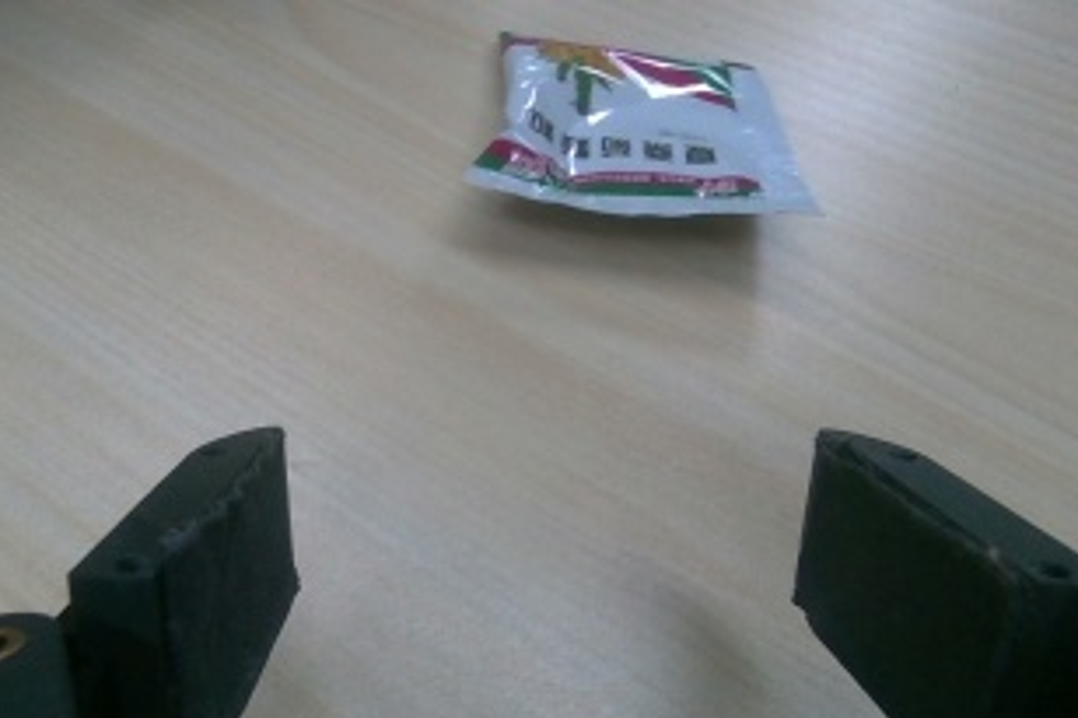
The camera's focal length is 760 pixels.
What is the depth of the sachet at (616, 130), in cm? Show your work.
Real size ≈ 6.7 cm
Edge pixels: (505, 116), (793, 154)
Size in the image = sqrt((793 - 505)^2 + (154 - 116)^2) = 290 px
Depth = focal length * real size / size in the image = 760 * 6.7 / 290 = 17.6 cm
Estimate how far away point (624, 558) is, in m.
0.126
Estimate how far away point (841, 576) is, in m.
0.087
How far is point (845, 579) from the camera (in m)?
0.086
